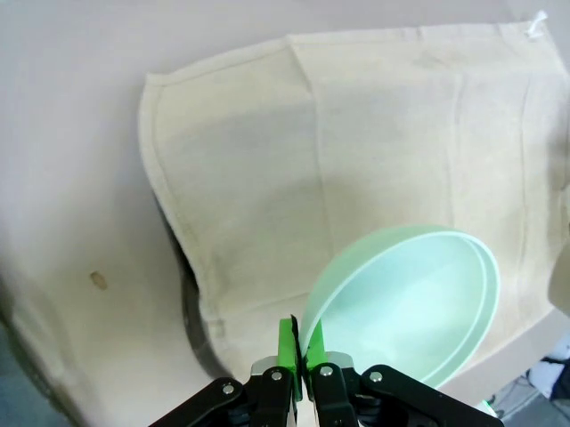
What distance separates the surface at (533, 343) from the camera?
around 33.4 centimeters
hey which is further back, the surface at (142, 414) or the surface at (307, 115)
the surface at (142, 414)
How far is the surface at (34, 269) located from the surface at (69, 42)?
around 15.4 centimeters
